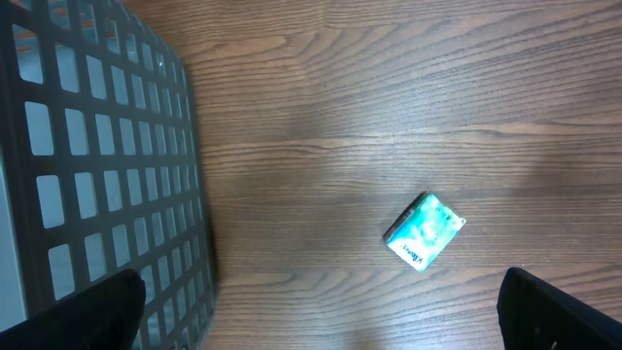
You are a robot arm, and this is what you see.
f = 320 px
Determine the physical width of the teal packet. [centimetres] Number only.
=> 7.0
